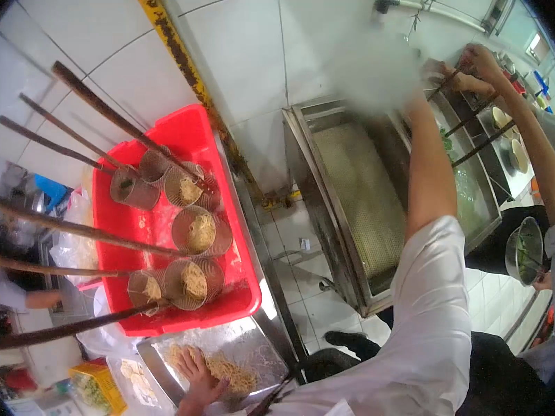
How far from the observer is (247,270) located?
1.050 ft

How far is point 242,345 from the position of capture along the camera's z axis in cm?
43.0

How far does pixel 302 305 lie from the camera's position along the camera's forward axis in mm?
1199

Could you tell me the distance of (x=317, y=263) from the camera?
1.27 meters

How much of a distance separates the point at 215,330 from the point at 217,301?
0.08m

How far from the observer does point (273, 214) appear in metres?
1.28

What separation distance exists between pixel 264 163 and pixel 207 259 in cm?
58.3

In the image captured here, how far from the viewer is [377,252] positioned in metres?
0.58

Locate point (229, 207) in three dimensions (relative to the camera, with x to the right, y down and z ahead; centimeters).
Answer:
(-7.8, -0.1, 34.8)

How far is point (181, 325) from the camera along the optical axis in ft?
1.04

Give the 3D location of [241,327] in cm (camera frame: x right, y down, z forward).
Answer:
(-8.3, 28.1, 44.0)

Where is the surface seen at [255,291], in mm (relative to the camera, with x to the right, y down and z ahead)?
(-34, 131, 316)

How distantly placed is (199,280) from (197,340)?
0.18 m

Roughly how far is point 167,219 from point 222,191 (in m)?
0.26

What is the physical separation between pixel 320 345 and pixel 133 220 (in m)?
1.23

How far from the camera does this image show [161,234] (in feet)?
1.63

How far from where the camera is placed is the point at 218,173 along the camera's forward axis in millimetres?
363
